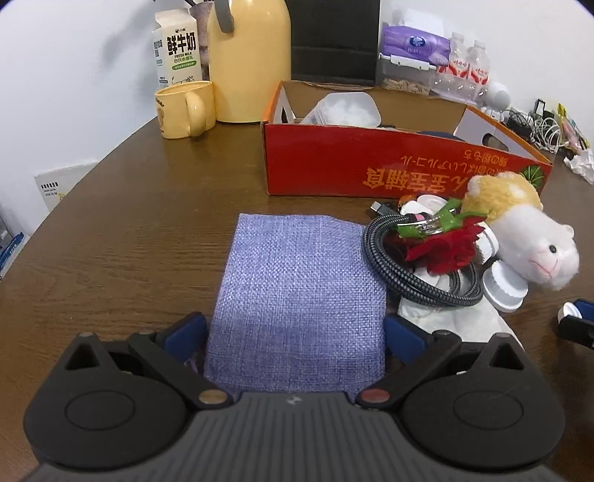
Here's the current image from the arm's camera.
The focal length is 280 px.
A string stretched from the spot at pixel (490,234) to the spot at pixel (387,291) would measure 9.0 cm.
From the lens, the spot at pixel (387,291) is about 15.9 cm away.
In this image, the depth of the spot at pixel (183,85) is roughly 38.8 cm.
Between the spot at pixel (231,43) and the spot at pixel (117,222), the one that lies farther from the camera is the spot at pixel (231,43).
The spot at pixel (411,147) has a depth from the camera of 20.7 cm.
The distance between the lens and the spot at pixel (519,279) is 15.2 cm.
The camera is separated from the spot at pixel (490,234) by 15.9 cm.
